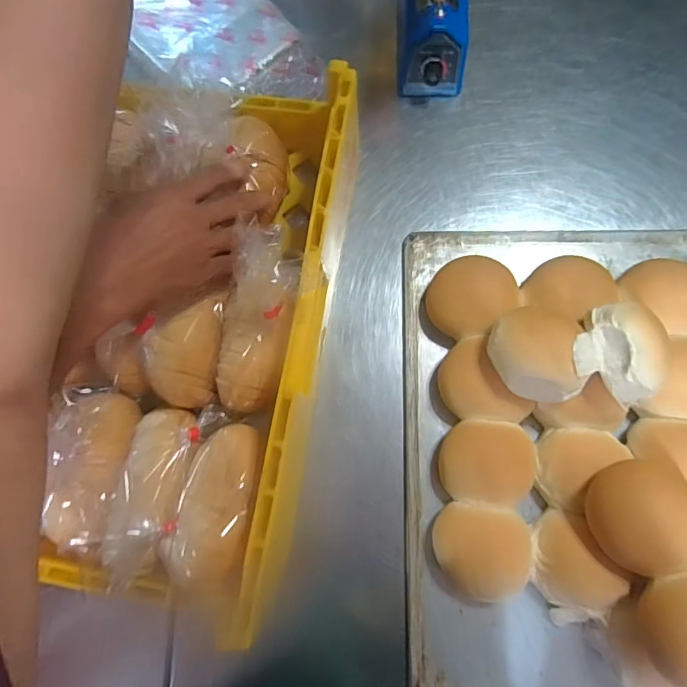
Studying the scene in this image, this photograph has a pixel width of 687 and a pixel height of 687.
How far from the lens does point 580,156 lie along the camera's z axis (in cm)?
52.1

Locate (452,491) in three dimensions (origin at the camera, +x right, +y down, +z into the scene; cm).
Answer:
(9.9, 13.5, 42.9)

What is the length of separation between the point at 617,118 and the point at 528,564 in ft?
1.580

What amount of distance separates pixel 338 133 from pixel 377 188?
14.0cm

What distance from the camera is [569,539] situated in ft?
1.314

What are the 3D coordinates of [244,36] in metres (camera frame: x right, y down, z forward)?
(-0.115, -0.356, 0.547)

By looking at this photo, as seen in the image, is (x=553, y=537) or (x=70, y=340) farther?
(x=553, y=537)

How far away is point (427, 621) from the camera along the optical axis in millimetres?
429

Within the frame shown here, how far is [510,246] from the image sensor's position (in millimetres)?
498

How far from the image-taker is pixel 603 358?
392mm

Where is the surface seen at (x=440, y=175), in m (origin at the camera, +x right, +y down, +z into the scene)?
(0.110, -0.191, 0.534)

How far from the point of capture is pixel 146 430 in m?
0.404

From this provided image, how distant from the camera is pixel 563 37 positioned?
546mm

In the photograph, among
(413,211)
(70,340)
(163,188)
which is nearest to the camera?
(70,340)

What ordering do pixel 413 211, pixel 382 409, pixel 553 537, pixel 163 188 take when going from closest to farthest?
pixel 163 188, pixel 553 537, pixel 382 409, pixel 413 211

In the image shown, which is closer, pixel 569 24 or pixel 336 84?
pixel 336 84

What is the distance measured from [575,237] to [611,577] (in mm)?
325

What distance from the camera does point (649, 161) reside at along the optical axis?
51.8 cm

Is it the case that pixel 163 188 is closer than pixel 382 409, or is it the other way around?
pixel 163 188

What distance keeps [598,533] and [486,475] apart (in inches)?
3.75

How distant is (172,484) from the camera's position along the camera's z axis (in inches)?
15.09

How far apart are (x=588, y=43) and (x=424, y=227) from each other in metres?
0.291

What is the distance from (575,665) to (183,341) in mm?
449
